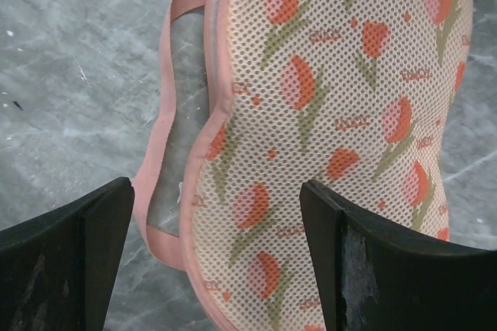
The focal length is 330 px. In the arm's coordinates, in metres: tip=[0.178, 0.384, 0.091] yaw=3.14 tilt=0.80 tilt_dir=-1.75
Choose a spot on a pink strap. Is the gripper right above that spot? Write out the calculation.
Pink strap: at (162, 242)
Spot straight below the gripper: (206, 173)
Offset right in the image ≈ -0.026 m
Offset up in the image ≈ -0.056 m
Image right, in the arm's axes = (cos(yaw), sin(yaw)) = (cos(3.14), sin(3.14)) = (-1.000, 0.002)
Image up, in the arm's axes = (-sin(yaw), cos(yaw)) = (-0.002, -1.000)
Move = offset right × image right + offset up × image up = -0.026 × (-1.000, 0.002) + (-0.056) × (-0.002, -1.000) = (0.026, 0.056) m
Target = tip + move = (0.178, 0.384) + (0.026, 0.056) = (0.204, 0.440) m
Distance to move = √(0.026² + 0.056²) = 0.062 m
Lined up (within 0.02 m)? 0.062 ≥ 0.02, so no
